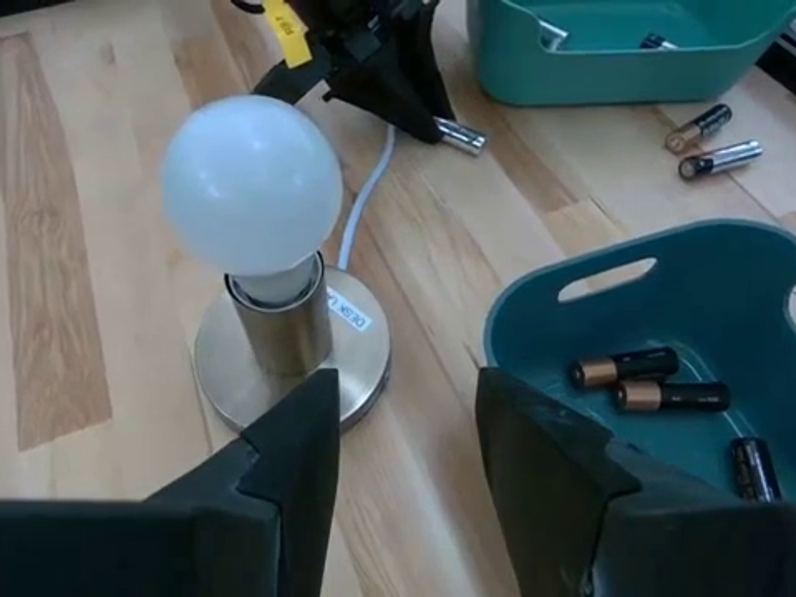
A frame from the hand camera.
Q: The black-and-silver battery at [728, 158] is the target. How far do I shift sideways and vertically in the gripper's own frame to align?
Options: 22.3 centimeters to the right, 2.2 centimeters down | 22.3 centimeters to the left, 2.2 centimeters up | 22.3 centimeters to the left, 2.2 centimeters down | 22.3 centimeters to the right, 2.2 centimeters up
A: 22.3 centimeters to the right, 2.2 centimeters up
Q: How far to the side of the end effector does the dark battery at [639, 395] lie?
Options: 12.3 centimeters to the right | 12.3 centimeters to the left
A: 12.3 centimeters to the right
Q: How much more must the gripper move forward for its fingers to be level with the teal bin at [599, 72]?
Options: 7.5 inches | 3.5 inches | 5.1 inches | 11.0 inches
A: 11.0 inches
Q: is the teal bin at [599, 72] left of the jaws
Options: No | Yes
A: No
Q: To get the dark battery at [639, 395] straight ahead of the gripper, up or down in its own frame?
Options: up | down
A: down
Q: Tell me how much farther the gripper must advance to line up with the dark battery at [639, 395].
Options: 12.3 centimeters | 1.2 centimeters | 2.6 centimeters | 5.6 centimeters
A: 12.3 centimeters
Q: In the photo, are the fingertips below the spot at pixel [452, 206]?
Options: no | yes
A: yes
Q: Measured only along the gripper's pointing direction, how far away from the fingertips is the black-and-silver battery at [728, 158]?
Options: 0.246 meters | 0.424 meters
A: 0.246 meters
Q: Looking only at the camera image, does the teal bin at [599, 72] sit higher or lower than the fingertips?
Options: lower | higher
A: higher
